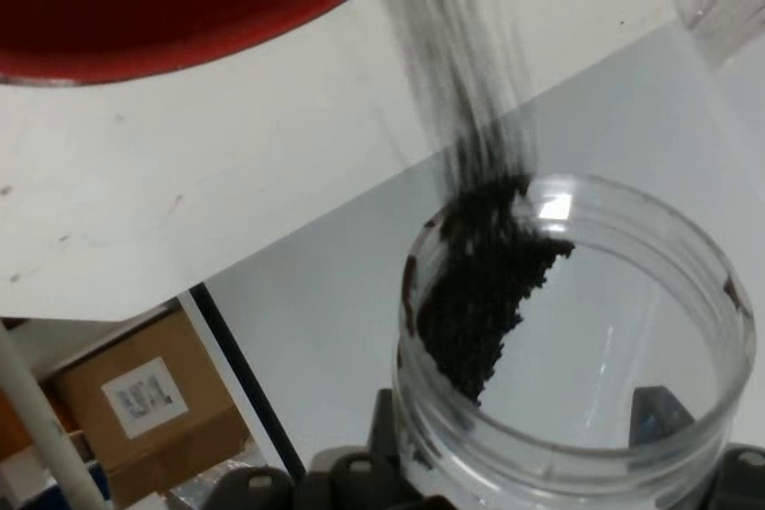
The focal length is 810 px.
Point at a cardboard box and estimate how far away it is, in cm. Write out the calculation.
Pixel: (145, 407)
Opposite edges: (116, 343), (188, 478)
Size in pixels = √((188 − 116)² + (478 − 343)²) = 153 px
Real size ≈ 22.6 cm
Depth = focal length × real size ÷ size in pixels = 810 × 22.6 ÷ 153 = 119.6 cm
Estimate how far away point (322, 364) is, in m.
1.08
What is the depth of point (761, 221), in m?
0.96
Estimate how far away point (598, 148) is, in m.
0.99
